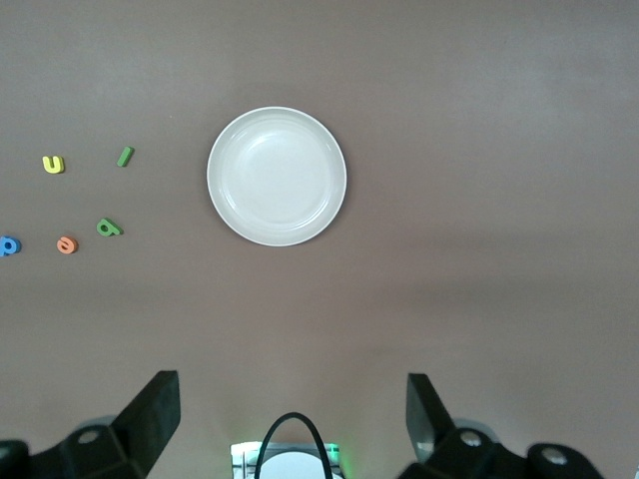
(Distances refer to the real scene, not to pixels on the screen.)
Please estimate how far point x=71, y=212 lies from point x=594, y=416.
951 millimeters.

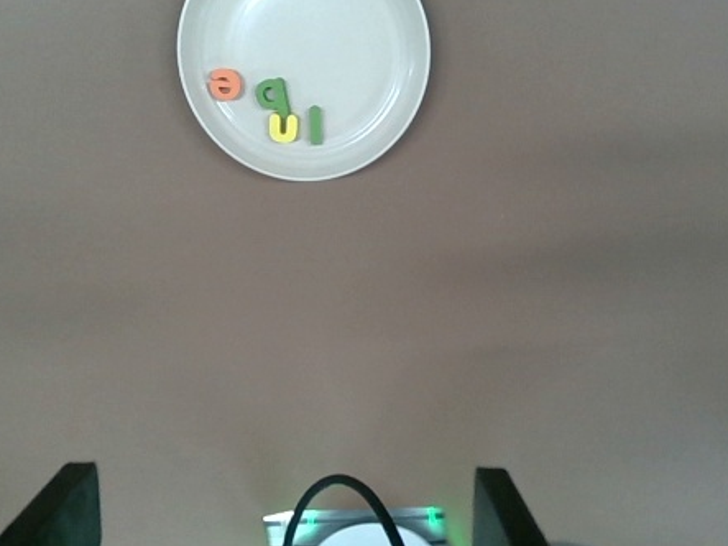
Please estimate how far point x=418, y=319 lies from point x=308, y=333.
106 millimeters.

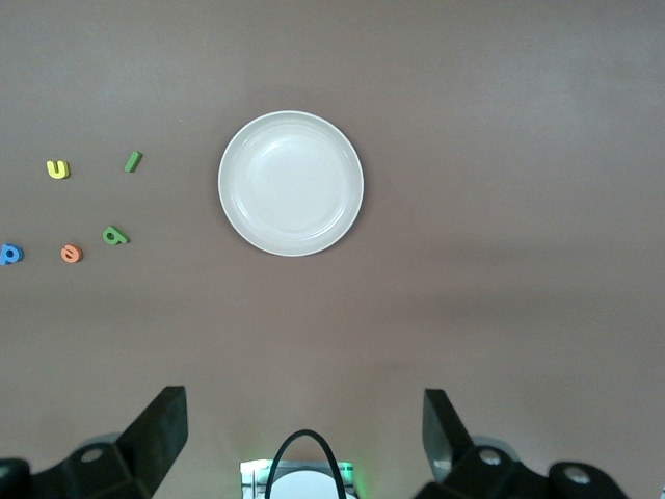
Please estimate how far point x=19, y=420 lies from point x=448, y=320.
727 millimeters.

